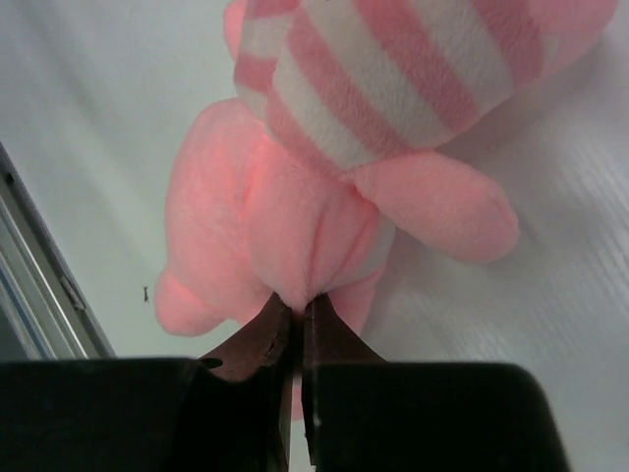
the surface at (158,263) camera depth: 26.7 cm
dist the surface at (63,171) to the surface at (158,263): 11.4 cm
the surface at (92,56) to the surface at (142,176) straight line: 8.6 cm
